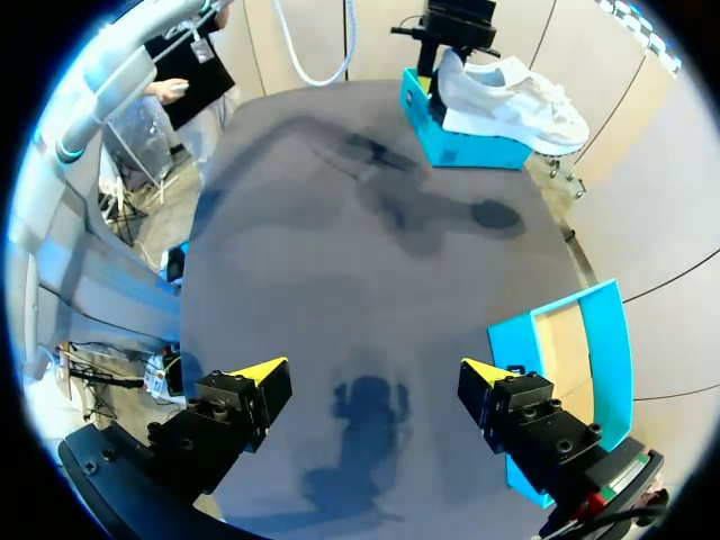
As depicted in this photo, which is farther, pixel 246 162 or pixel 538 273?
pixel 246 162

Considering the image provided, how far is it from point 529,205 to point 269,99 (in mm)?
1004

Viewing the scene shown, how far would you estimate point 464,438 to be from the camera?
342 millimetres

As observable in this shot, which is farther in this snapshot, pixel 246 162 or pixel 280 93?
pixel 280 93

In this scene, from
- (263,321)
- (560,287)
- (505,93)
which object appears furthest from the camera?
(560,287)

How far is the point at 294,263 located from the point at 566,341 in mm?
626

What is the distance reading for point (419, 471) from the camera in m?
0.318

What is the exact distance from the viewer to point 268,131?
59.9cm

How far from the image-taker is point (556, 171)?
1629 mm

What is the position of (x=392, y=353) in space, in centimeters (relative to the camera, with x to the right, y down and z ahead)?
(2.8, 13.4, 39.6)

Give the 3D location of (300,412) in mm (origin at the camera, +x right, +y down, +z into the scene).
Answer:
(-132, 239, 353)

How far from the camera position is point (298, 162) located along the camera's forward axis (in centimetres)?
54.2

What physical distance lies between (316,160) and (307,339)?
437 mm

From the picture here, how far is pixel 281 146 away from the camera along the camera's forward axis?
0.566 metres

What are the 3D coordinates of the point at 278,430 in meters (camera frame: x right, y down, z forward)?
(-0.176, 0.278, 0.337)

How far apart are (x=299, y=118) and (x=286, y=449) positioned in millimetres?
884

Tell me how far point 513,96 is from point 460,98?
0.075 meters

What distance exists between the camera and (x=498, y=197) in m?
0.526

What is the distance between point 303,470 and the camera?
1.018ft

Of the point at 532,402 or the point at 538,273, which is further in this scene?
the point at 538,273

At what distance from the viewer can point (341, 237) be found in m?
0.468

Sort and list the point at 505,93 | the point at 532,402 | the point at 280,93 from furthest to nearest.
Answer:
the point at 280,93
the point at 505,93
the point at 532,402

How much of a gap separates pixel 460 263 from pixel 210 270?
21.19 inches
